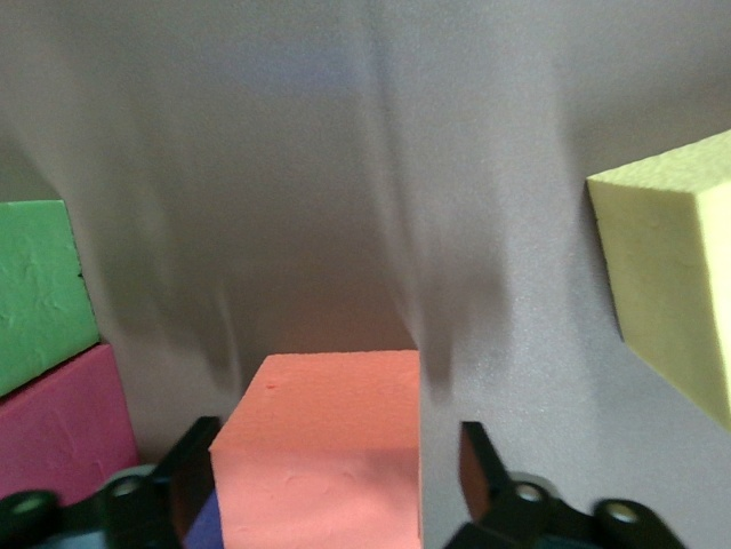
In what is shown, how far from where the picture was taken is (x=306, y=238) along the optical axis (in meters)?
0.162

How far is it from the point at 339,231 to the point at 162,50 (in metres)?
0.086

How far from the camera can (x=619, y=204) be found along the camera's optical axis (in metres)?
0.127

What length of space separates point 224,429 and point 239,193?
81mm

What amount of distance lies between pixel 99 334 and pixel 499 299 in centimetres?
16.0

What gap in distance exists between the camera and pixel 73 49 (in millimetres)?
152

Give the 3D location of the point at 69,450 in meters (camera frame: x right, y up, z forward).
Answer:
(-0.108, -0.062, 0.158)

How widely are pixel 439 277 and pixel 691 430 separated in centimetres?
11.4

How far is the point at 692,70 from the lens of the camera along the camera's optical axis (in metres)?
0.136

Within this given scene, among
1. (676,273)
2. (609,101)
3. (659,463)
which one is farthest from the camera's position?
(659,463)

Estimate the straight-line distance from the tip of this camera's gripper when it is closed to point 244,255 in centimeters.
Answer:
8.0

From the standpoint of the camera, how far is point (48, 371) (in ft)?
0.523

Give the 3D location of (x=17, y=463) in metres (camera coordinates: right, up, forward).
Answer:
(-0.111, -0.058, 0.139)

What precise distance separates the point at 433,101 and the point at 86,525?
150 mm

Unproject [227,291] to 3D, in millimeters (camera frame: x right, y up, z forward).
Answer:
(-54, -4, 170)

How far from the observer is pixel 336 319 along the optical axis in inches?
6.67

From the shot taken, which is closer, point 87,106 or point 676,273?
point 676,273

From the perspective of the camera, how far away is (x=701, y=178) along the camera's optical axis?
0.098 m

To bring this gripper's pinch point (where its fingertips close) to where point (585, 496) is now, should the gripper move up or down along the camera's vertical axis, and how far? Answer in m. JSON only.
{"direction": "down", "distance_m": 0.027}

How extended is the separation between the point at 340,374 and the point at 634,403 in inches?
4.41

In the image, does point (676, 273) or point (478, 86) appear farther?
point (478, 86)

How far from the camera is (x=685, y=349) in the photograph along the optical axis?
11.4cm

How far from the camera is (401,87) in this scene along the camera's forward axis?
14.5 cm

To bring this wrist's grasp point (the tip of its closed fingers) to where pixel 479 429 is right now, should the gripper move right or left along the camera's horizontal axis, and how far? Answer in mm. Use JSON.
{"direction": "right", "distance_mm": 46}

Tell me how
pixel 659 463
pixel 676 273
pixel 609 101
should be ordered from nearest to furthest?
pixel 676 273
pixel 609 101
pixel 659 463

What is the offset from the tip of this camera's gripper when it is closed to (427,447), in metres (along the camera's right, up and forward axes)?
(0.034, -0.006, 0.016)
